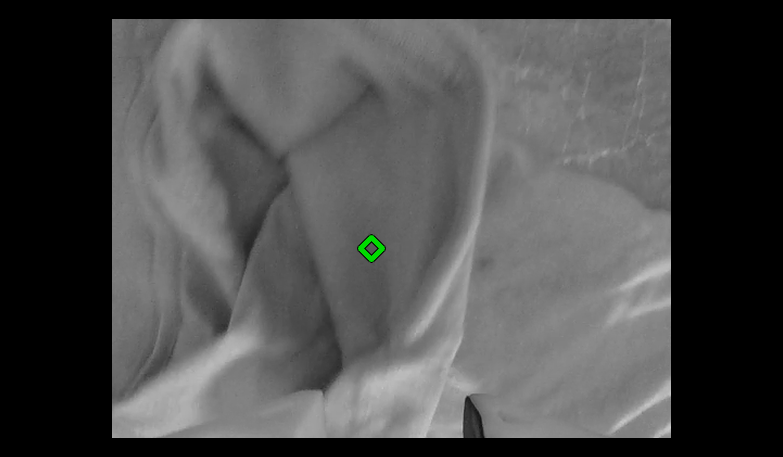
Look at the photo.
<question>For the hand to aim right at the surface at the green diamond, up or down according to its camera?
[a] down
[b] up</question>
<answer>b</answer>
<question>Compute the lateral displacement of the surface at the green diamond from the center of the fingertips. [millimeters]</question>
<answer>left 7 millimeters</answer>
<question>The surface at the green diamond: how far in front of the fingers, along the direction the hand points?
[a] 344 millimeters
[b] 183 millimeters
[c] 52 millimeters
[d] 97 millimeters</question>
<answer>c</answer>
